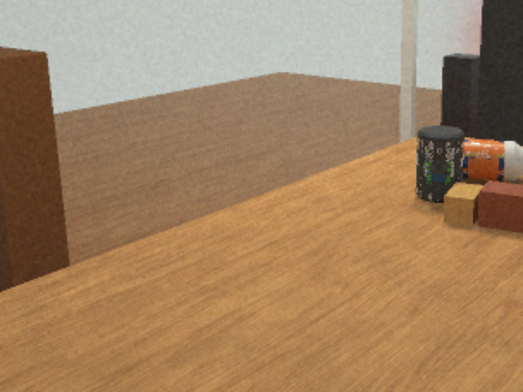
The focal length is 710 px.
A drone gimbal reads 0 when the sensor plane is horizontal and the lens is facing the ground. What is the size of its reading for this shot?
72 degrees

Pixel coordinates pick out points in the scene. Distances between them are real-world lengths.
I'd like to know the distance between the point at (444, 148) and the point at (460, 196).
9.9 cm

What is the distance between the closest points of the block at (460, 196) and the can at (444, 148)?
1.9 cm

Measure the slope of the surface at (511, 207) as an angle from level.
90 degrees

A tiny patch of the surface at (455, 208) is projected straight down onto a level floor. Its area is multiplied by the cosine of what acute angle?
90 degrees

